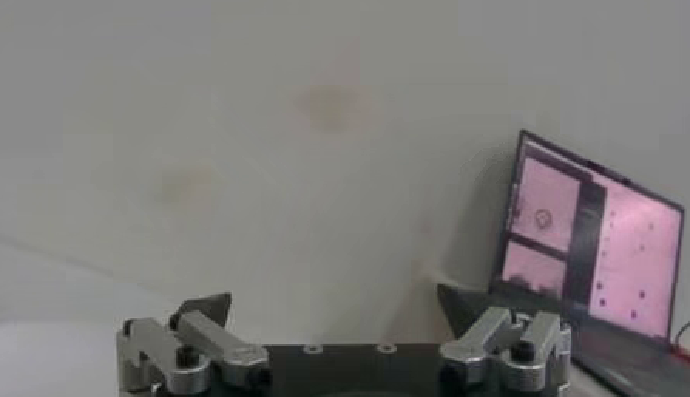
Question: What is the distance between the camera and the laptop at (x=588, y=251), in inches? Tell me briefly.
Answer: The laptop at (x=588, y=251) is at a depth of 31.6 inches.

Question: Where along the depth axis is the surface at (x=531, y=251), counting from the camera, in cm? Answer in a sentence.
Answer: In this image, the depth of the surface at (x=531, y=251) is roughly 75.6 centimetres.

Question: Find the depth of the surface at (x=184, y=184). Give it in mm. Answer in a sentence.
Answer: The camera sees the surface at (x=184, y=184) at a depth of 668 millimetres.

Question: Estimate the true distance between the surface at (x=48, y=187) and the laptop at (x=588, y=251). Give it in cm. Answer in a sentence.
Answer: The segment joining the surface at (x=48, y=187) and the laptop at (x=588, y=251) has a length of 77.6 centimetres.

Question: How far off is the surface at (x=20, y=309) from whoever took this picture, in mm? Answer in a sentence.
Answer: The camera sees the surface at (x=20, y=309) at a depth of 492 millimetres.

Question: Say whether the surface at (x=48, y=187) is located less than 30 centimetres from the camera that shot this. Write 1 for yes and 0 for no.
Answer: 0

